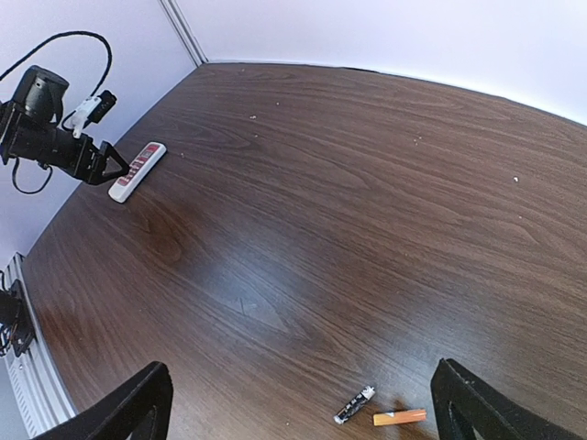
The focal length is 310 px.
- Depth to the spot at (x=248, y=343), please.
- 29.3 cm
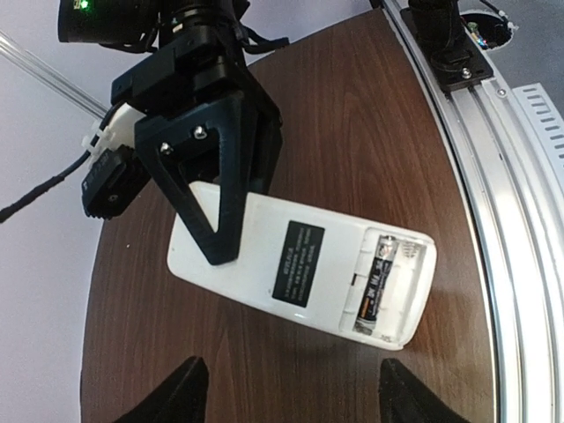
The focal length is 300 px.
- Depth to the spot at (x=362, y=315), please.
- 12.3 cm
